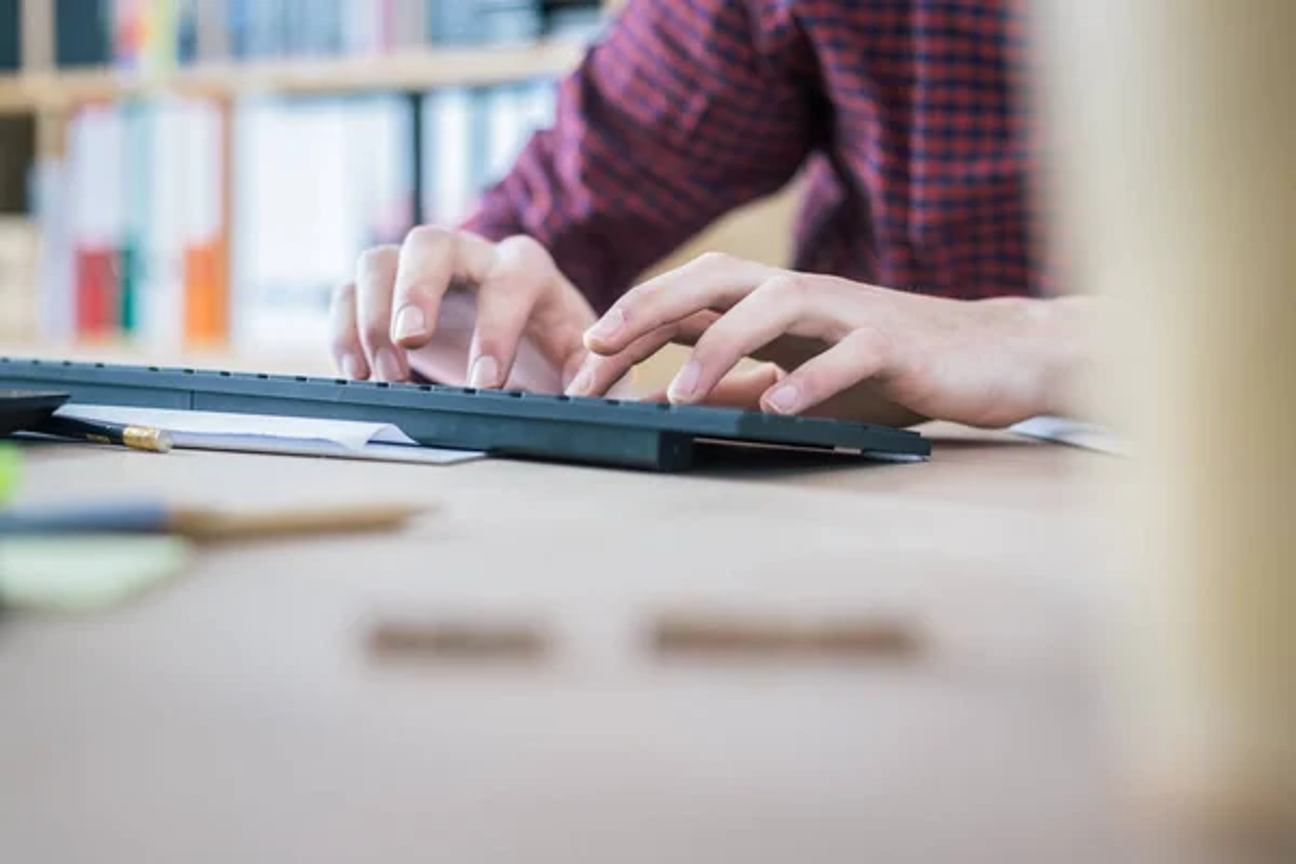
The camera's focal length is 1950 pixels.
distance camera the pencil at (x=106, y=433) -> 69.3 cm
Tell me how wide the pencil at (x=106, y=433) is. -> 0.7 cm
